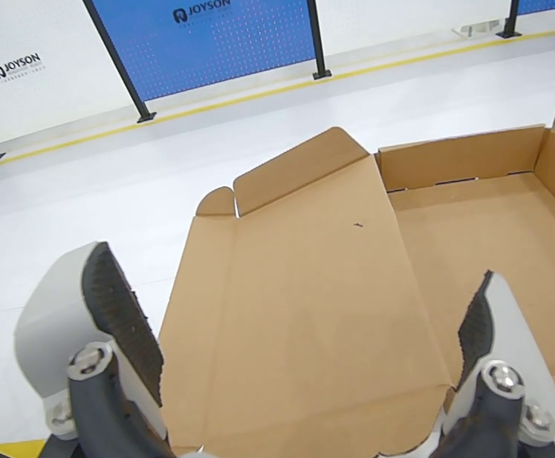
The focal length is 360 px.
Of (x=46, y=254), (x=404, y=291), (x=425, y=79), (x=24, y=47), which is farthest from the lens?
(x=24, y=47)

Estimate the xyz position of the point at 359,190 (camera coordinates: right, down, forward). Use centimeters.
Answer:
(9.4, -4.4, 40.5)

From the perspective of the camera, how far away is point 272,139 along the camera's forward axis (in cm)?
218.0

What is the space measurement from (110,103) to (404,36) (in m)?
2.34

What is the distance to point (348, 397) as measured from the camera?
0.24 meters

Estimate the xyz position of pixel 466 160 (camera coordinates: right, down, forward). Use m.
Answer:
(0.251, -0.091, 0.464)

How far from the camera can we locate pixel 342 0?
2.50 m

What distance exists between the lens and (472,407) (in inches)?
3.06

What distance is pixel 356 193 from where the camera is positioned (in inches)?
15.92

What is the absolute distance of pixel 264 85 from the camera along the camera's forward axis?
9.405ft

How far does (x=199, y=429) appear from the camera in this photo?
0.28m

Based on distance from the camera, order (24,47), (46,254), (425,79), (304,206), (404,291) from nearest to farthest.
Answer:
1. (404,291)
2. (304,206)
3. (46,254)
4. (425,79)
5. (24,47)

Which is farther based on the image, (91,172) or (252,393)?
(91,172)

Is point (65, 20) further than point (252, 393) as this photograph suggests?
Yes

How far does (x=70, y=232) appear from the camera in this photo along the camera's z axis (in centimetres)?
191.8

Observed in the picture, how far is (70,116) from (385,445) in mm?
3448

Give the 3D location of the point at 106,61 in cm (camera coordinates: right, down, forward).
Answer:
(-127.8, -125.4, 274.5)

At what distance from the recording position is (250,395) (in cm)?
28.6

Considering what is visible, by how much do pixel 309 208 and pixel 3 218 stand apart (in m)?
2.47

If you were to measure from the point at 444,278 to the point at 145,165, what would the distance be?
2.23 m

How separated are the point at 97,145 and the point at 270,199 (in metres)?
2.67

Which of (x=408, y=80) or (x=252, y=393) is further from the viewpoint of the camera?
(x=408, y=80)

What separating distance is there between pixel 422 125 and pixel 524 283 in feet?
5.79
